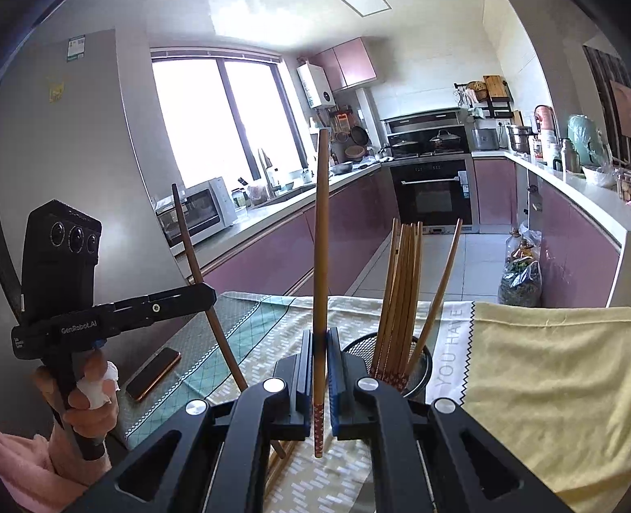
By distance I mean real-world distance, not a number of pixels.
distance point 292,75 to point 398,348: 9 ft
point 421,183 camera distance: 7 ft
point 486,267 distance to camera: 5 ft
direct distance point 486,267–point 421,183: 3 ft
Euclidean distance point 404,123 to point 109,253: 10 ft
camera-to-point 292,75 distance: 7 ft
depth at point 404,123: 8 ft
